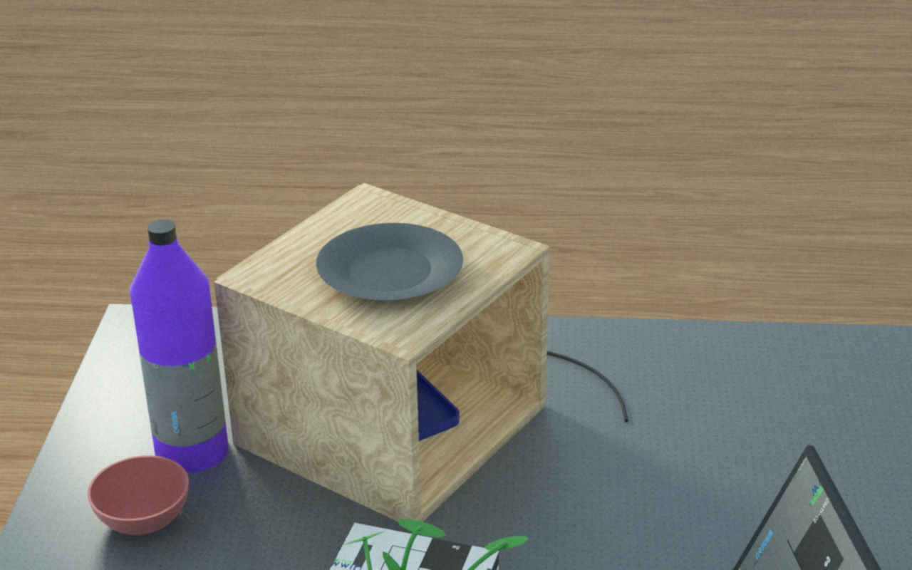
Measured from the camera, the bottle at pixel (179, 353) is 170 centimetres away.
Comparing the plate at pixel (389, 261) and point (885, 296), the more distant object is point (885, 296).
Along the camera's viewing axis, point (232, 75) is 481 centimetres out.
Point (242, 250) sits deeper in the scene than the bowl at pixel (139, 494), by 216 centimetres.
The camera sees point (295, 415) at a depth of 174 centimetres.
